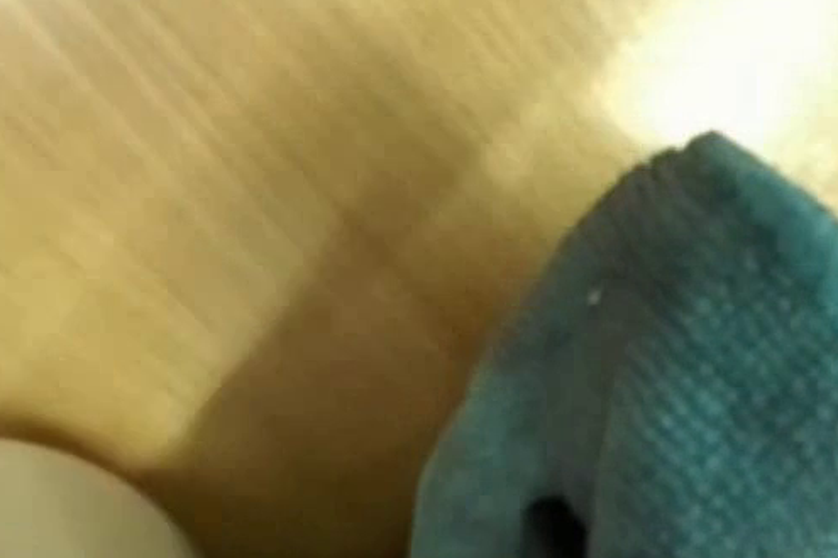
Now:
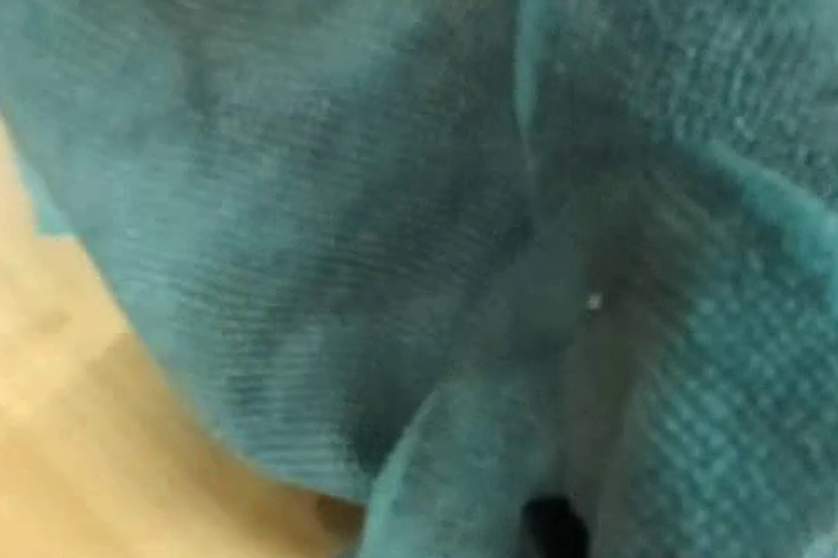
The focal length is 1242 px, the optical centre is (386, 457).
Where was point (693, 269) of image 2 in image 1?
moved
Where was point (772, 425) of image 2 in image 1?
moved
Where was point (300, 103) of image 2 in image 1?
out of view
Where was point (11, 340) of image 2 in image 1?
out of view
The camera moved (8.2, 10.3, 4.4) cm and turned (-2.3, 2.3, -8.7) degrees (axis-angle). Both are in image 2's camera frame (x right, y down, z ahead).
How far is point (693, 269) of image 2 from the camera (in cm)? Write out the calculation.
Same point in image 1: it moved, so can't triangulate
Depth: about 14.1 cm
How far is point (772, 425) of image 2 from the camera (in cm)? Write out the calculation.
Same point in image 1: it moved, so can't triangulate
Depth: about 13.5 cm
